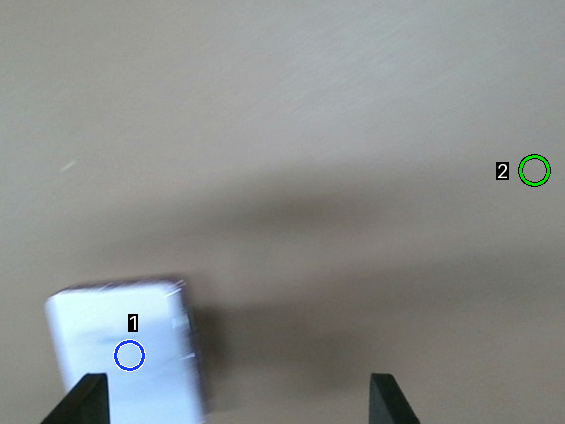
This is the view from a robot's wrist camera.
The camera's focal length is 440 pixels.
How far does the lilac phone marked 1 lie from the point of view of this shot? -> About 0.237 metres from the camera.
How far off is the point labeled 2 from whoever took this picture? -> The camera is 0.220 metres from the point labeled 2.
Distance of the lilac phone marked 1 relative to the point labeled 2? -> Just about 0.230 metres.
